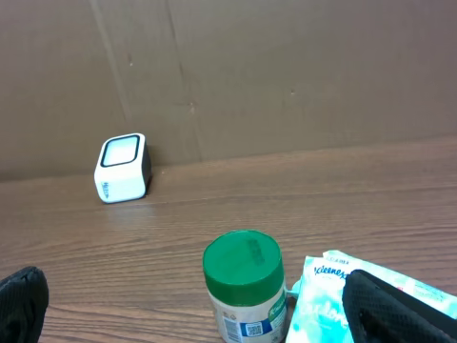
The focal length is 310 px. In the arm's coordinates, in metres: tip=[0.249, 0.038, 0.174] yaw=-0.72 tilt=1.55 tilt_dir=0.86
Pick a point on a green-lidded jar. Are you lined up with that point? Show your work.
Green-lidded jar: pixel (245, 284)
Spot straight below the gripper: below the image
Error right in the image ≈ 0.013 m
Error up in the image ≈ 0.095 m
Image right, in the arm's axes = (cos(yaw), sin(yaw)) = (cos(-0.72), sin(-0.72)) = (0.752, -0.659)
Image up, in the arm's axes = (-sin(yaw), cos(yaw)) = (0.659, 0.752)
Move = error right · image right + error up · image up = 0.013 · (0.752, -0.659) + 0.095 · (0.659, 0.752) = (0.072, 0.063) m
Target = tip + move = (0.249, 0.038) + (0.072, 0.063) = (0.321, 0.101) m
Distance to move = √(0.072² + 0.063²) = 0.096 m
Lined up (within 0.02 m)? 0.096 ≥ 0.02, so no
